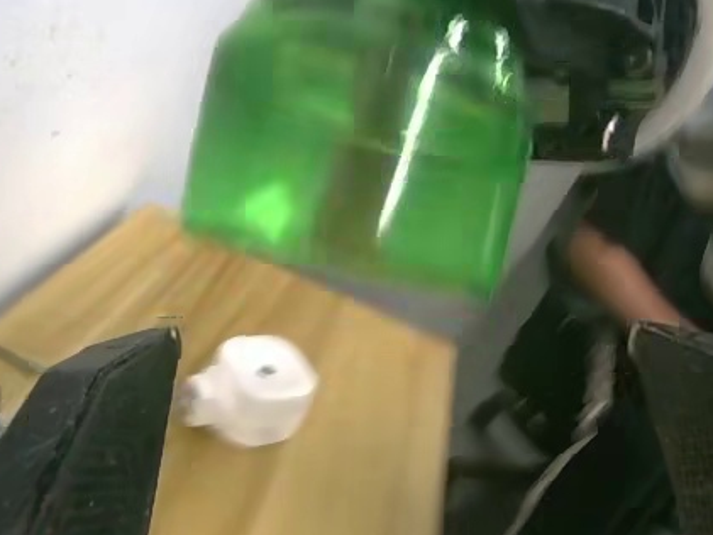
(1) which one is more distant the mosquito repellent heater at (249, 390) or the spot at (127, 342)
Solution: the mosquito repellent heater at (249, 390)
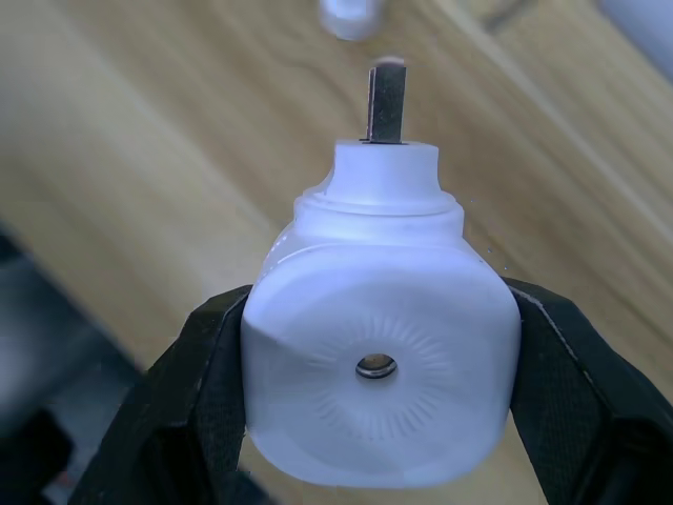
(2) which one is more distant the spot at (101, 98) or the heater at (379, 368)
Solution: the spot at (101, 98)
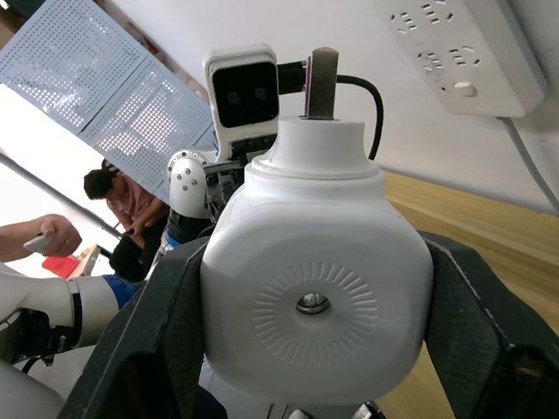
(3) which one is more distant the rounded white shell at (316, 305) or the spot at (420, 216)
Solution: the spot at (420, 216)
